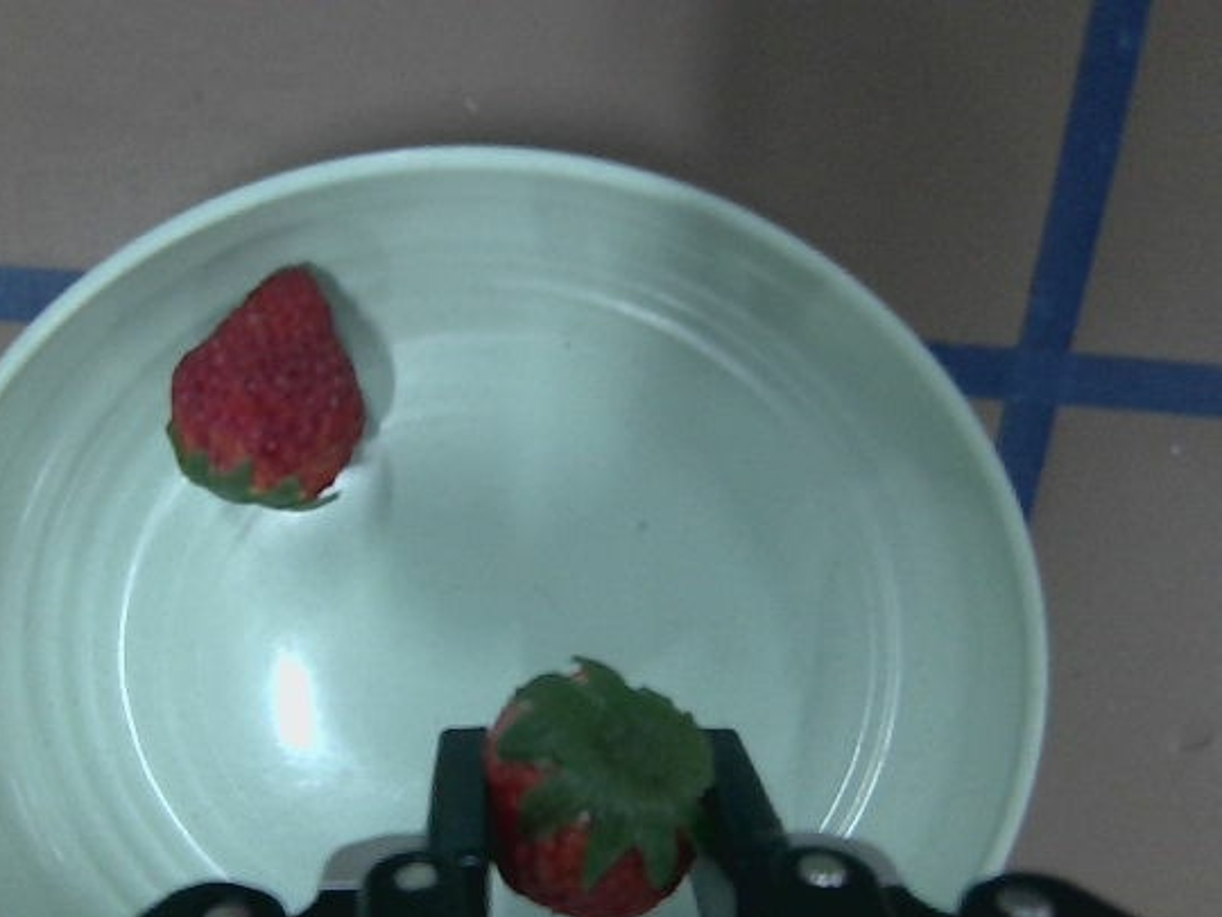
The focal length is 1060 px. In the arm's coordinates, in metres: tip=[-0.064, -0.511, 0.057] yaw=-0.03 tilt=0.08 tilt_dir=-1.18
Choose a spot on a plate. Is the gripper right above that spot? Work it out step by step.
Plate: at (661, 451)
Going straight down, the gripper lands at: (592, 796)
Error right in the image ≈ 0.015 m
Error up in the image ≈ 0.044 m
Image right, in the arm's axes = (cos(yaw), sin(yaw)) = (cos(-0.03), sin(-0.03)) = (1.000, -0.030)
Image up, in the arm's axes = (-sin(yaw), cos(yaw)) = (0.030, 1.000)
Move = error right · image right + error up · image up = 0.015 · (1.000, -0.030) + 0.044 · (0.030, 1.000) = (0.016, 0.044) m
Target = tip + move = (-0.064, -0.511) + (0.016, 0.044) = (-0.048, -0.467) m
Distance to move = √(0.016² + 0.044²) = 0.047 m
Lined up (within 0.02 m)? 0.047 ≥ 0.02, so no
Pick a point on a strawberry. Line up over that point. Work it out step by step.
Strawberry: at (268, 417)
Going straight down, the gripper lands at: (592, 796)
Error right in the image ≈ -0.049 m
Error up in the image ≈ 0.055 m
Image right, in the arm's axes = (cos(yaw), sin(yaw)) = (cos(-0.03), sin(-0.03)) = (1.000, -0.030)
Image up, in the arm's axes = (-sin(yaw), cos(yaw)) = (0.030, 1.000)
Move = error right · image right + error up · image up = -0.049 · (1.000, -0.030) + 0.055 · (0.030, 1.000) = (-0.047, 0.056) m
Target = tip + move = (-0.064, -0.511) + (-0.047, 0.056) = (-0.111, -0.455) m
Distance to move = √((-0.047)² + 0.056²) = 0.073 m
Already lined up (within 0.02 m)? 0.073 ≥ 0.02, so no
